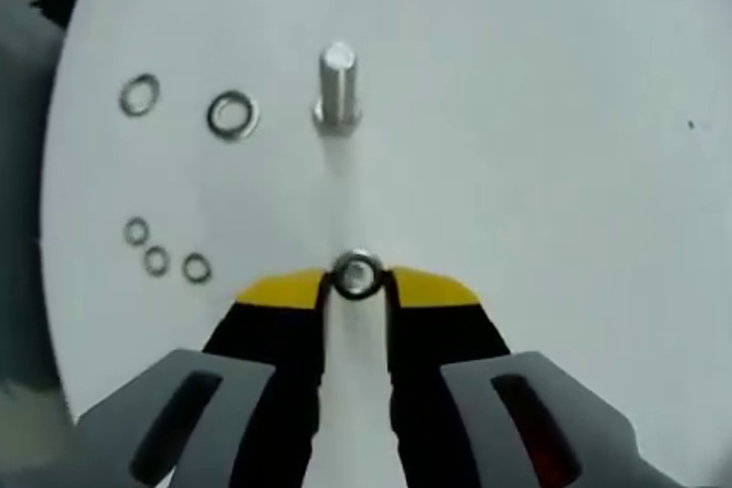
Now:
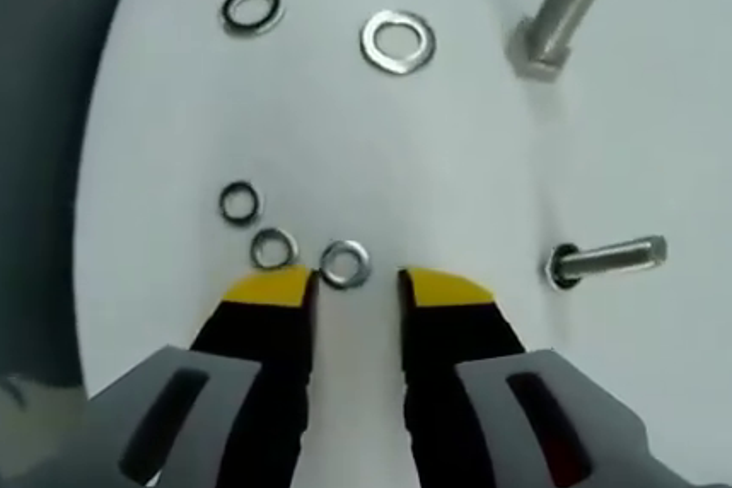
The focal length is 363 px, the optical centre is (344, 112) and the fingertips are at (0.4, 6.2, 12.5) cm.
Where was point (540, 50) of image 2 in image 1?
[334, 116]
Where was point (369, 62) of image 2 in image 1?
[215, 132]
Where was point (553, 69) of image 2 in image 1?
[350, 128]
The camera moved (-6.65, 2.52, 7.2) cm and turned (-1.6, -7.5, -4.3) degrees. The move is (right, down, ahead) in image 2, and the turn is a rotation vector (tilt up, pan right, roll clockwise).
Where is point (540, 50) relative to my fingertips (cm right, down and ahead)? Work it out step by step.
Same point in image 1: (334, 116)
Lens distortion: too large to triangulate
Depth ≈ 14.7 cm
Right of the camera ≈ 8.9 cm
Down from the camera ≈ -2.9 cm
Offset = (right, down, depth) - fingertips = (8.9, -2.9, 14.7) - (0.4, 6.2, 12.5) = (8.5, -9.1, 2.2) cm
Between the fingers? no
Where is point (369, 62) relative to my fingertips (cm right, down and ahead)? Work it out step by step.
Same point in image 1: (215, 132)
Lens distortion: too large to triangulate
Depth ≈ 16.6 cm
Right of the camera = (x - centre x) * depth / focal length = (369 - 344) * 16.6 / 363 = 1.1 cm
Down from the camera = (y - centre y) * depth / focal length = (62 - 112) * 16.6 / 363 = -2.3 cm
Offset = (right, down, depth) - fingertips = (1.1, -2.3, 16.6) - (0.4, 6.2, 12.5) = (0.7, -8.5, 4.1) cm
Between the fingers? no
